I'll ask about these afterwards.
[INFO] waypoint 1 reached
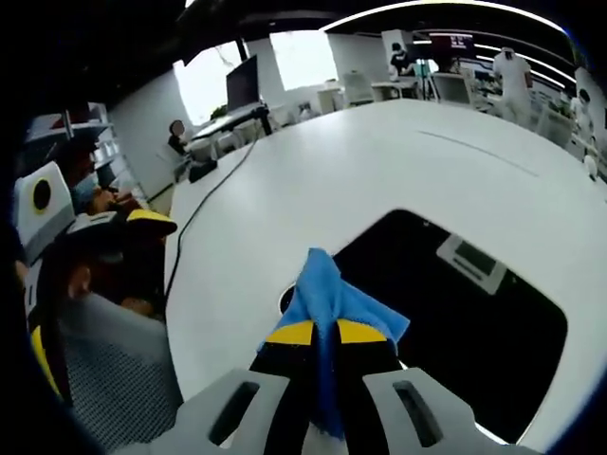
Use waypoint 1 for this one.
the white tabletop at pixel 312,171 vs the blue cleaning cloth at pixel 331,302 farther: The white tabletop.
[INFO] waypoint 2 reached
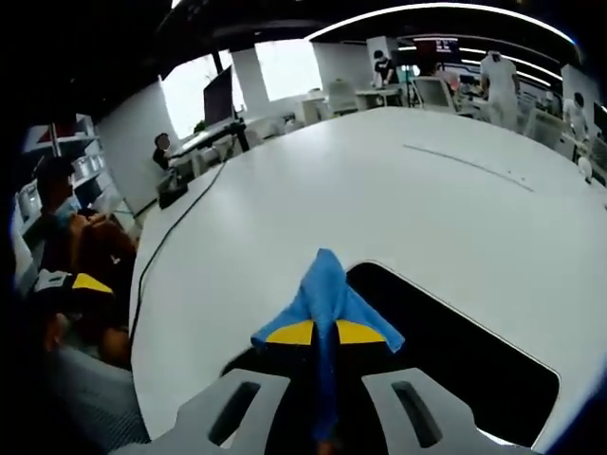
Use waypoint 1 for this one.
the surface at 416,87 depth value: 276 cm.
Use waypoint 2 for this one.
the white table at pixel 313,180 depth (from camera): 31 cm.
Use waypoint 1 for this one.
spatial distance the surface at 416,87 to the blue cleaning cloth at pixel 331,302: 432 cm.
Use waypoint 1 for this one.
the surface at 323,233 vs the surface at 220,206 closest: The surface at 323,233.
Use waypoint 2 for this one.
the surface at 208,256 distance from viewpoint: 22 cm.
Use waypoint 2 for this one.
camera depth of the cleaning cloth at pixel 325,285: 13 cm.
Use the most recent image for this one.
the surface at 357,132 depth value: 52 cm.
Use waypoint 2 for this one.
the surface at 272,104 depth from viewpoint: 404 cm.
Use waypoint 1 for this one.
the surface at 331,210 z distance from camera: 23 cm.
